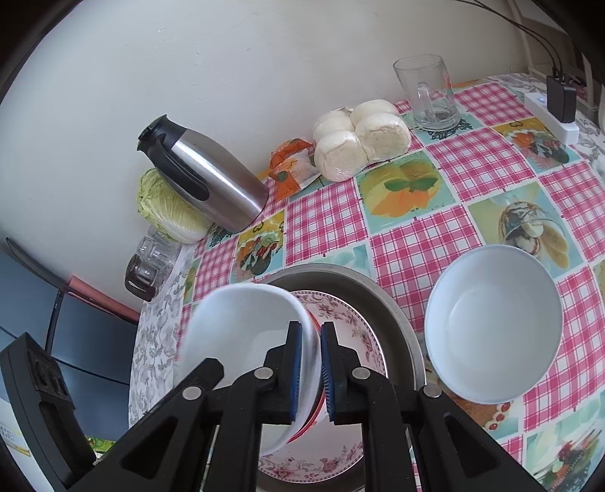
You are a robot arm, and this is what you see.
please estimate depth for point <250, 162>
Answer in a sentence.

It's about 528 mm away.

please estimate depth for point <141, 384>
Answer in a sentence.

It's about 453 mm away.

please estimate depth for point <225, 210>
Answer in a sentence.

It's about 411 mm away.

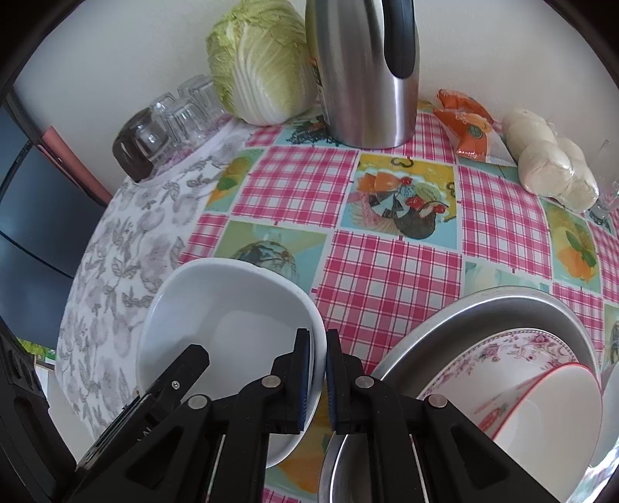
please estimate depth for point <465, 344>
Answer in a sentence.

It's about 115 mm away.

please estimate depth for point <358, 462>
Answer in a sentence.

It's about 99 mm away.

please estimate depth for point <302, 340>
Answer in a sentence.

It's about 108 mm away.

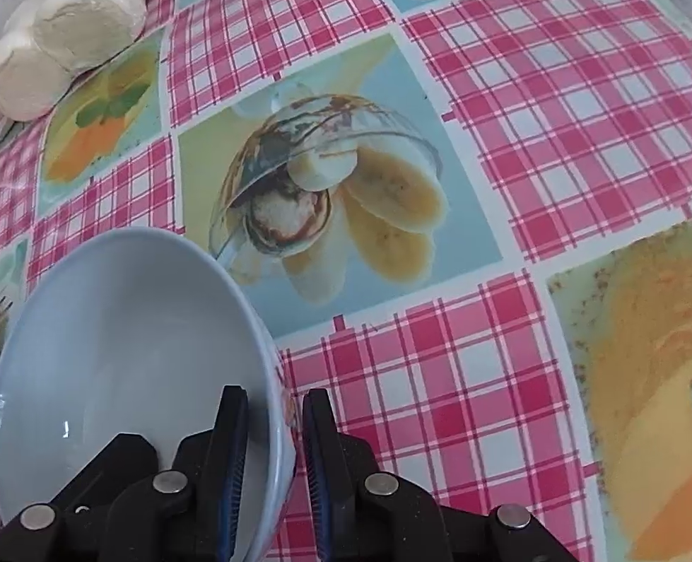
please estimate depth for point <474, 372>
Answer in a sentence.

It's about 121 mm away.

please estimate depth for point <306, 148>
Answer in a sentence.

It's about 166 mm away.

please estimate depth for point <372, 324>
Answer in a sentence.

It's about 136 mm away.

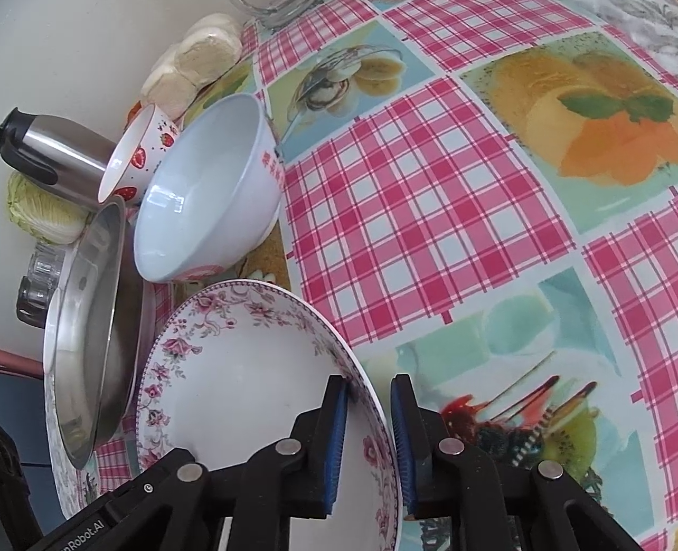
please estimate depth for point <577, 401>
Answer in a sentence.

It's about 85 mm away.

please estimate depth for point <595, 326>
Answer in a sentence.

It's about 89 mm away.

please estimate depth for point <418, 397>
Answer in a sentence.

It's about 118 mm away.

